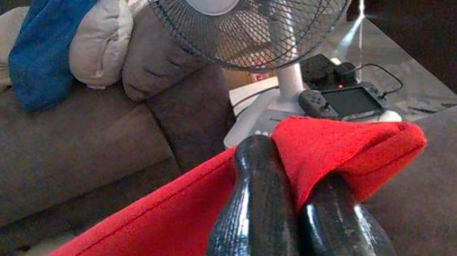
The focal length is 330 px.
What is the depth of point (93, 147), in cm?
81.0
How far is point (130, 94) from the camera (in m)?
0.78
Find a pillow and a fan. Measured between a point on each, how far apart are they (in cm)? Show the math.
Pillow: at (101, 40), depth ~ 79.2 cm
Fan: at (250, 11), depth ~ 45.5 cm
Gap in the image plane ~ 34.9 cm
Depth gap = 79.2 - 45.5 = 33.7 cm
Distance = sqrt(gap in the image plane**2 + depth gap**2) = sqrt(34.9**2 + 33.7**2) = 48.5 cm
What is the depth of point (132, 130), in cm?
82.0
